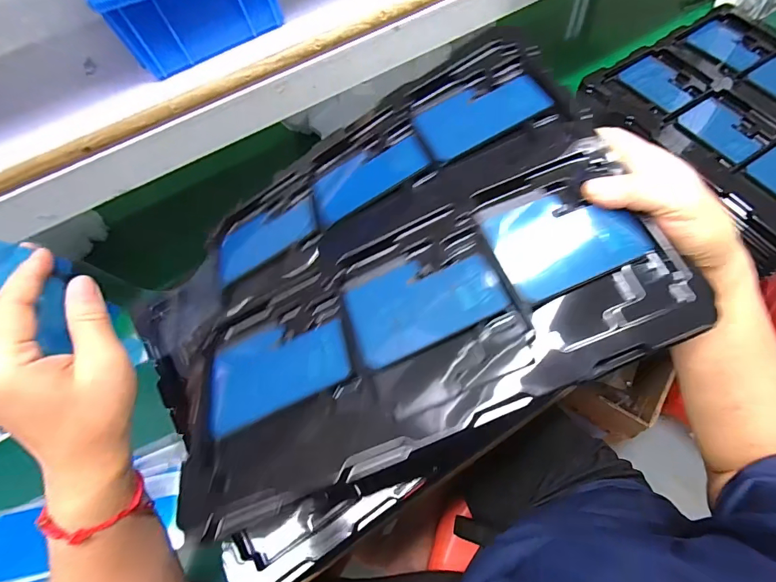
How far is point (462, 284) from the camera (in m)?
0.254
